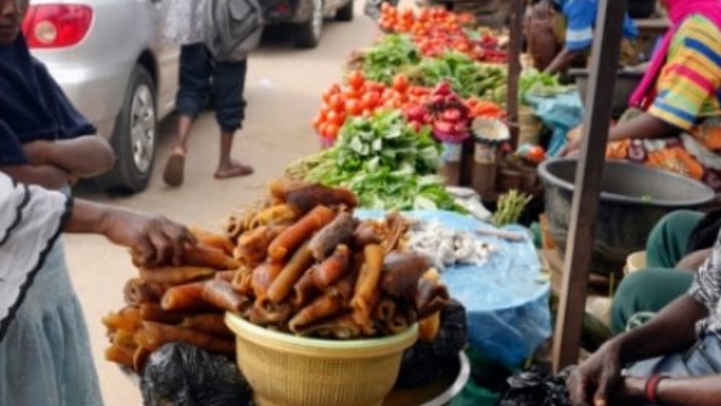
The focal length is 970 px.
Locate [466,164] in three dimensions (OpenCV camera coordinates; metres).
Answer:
(0.57, -0.21, 5.28)

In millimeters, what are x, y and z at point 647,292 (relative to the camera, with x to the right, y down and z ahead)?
(933, 291, 3214)

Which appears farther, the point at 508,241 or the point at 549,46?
the point at 549,46

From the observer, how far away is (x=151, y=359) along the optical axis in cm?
235

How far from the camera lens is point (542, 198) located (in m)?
5.32

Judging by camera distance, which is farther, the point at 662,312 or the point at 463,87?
the point at 463,87

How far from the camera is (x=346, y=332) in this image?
2160 millimetres

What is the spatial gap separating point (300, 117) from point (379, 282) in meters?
6.59

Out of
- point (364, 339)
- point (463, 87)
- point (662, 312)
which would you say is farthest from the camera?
point (463, 87)

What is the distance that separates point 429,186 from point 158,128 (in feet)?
14.1

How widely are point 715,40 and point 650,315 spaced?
1474mm

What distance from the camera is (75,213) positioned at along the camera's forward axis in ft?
6.42

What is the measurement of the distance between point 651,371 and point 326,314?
1.06 metres

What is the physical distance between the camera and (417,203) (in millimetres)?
4145

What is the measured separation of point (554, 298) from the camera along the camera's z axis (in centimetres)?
391

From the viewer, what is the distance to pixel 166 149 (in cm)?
753

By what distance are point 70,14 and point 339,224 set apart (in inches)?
143

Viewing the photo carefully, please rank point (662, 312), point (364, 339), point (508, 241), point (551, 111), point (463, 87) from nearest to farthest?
point (364, 339) < point (662, 312) < point (508, 241) < point (551, 111) < point (463, 87)

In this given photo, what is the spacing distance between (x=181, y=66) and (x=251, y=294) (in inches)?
184

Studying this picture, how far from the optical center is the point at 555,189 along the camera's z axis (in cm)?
368

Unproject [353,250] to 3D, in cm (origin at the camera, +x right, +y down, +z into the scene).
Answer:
(-2, 11, 231)

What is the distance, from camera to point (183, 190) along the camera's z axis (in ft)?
21.6

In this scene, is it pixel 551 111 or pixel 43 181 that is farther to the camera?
pixel 551 111
